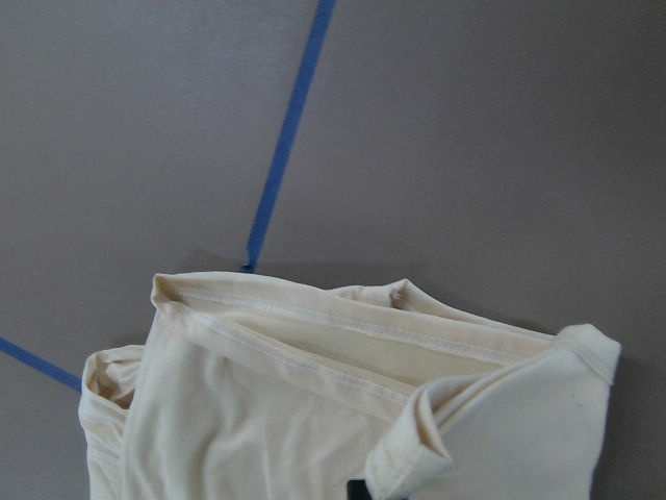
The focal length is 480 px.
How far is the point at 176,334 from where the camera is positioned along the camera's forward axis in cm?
29.0

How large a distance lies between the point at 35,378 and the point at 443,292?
1.014 ft

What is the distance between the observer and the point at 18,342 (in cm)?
36.4

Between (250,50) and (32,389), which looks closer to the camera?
(250,50)

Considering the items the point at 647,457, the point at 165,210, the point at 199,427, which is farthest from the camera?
the point at 165,210

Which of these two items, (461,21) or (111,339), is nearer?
(461,21)

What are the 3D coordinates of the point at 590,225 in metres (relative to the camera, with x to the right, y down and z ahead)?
(0.132, -0.012, 0.248)

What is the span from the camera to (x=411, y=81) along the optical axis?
0.888 ft

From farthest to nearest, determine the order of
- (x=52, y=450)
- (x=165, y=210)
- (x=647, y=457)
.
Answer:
(x=52, y=450) > (x=165, y=210) > (x=647, y=457)

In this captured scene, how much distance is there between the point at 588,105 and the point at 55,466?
43.0 cm

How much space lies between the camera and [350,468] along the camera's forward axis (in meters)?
0.273

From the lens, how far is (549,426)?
23.0 cm

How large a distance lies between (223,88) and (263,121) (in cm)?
3.5

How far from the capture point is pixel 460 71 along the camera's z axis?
263 millimetres

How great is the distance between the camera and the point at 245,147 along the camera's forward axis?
11.80 inches

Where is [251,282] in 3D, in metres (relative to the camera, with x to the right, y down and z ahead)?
(-0.049, 0.020, 0.286)

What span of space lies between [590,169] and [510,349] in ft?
0.336

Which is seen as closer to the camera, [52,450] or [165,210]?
[165,210]

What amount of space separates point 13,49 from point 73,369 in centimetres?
23.7

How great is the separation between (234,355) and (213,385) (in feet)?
0.076

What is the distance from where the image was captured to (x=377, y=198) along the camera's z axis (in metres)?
0.280

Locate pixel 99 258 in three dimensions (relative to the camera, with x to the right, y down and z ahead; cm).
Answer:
(-16.3, 0.7, 33.4)

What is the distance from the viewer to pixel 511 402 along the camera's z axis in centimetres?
22.2
